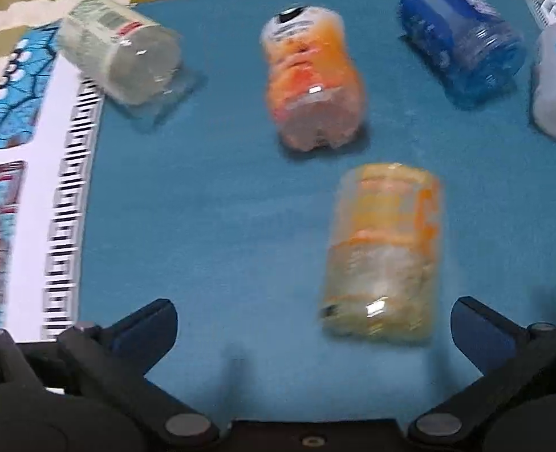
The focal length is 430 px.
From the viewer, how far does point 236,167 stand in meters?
0.28

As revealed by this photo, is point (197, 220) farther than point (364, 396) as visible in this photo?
Yes

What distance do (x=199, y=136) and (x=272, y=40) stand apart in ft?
0.27

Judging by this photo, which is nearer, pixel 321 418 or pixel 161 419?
pixel 161 419

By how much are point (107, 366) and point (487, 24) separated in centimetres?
28.4

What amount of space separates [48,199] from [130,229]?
77 millimetres

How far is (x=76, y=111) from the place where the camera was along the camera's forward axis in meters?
0.31

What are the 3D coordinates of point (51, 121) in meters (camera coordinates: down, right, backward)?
(-0.083, -0.188, -0.307)

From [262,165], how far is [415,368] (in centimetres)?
15.8

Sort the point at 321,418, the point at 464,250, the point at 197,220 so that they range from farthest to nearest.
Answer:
the point at 197,220 → the point at 464,250 → the point at 321,418

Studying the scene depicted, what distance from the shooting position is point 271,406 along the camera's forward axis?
22.1 cm

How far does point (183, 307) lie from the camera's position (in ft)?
0.81

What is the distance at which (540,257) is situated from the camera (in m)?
0.24

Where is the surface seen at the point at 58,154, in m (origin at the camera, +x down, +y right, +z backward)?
(-0.052, -0.170, -0.294)

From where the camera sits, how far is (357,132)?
28.0 cm

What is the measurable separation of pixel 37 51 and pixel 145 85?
0.17 metres

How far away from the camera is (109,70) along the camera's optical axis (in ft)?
0.84

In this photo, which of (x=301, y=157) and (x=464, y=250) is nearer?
(x=464, y=250)

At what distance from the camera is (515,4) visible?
32.4 cm

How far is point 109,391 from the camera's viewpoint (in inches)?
2.82

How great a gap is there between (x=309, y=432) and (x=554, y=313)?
0.761 ft

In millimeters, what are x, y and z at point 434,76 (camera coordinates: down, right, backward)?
(-113, 117, -293)

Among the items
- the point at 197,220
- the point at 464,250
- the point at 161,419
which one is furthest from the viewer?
the point at 197,220
